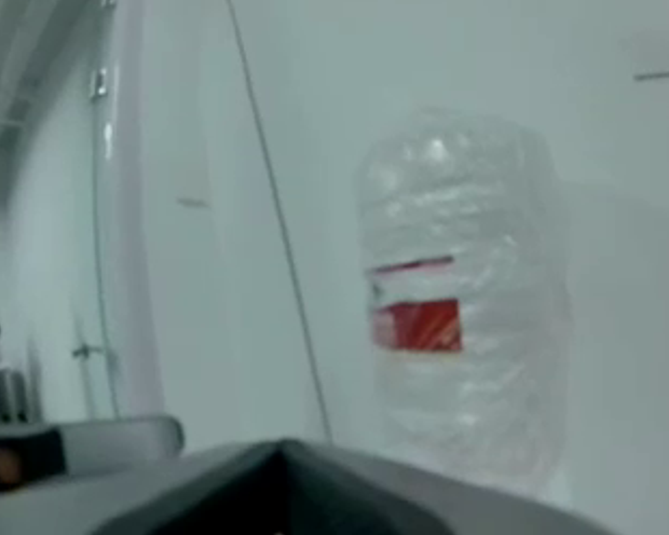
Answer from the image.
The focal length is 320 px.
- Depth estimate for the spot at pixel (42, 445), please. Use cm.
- 7.9 centimetres
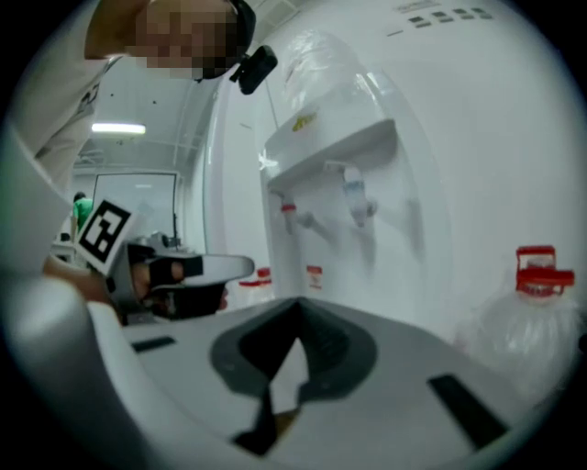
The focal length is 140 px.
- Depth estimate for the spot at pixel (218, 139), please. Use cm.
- 63.8 centimetres
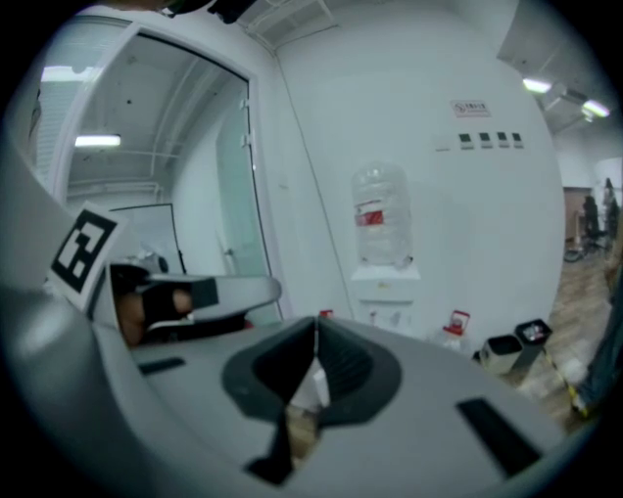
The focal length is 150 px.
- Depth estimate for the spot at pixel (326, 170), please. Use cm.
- 84.7 centimetres
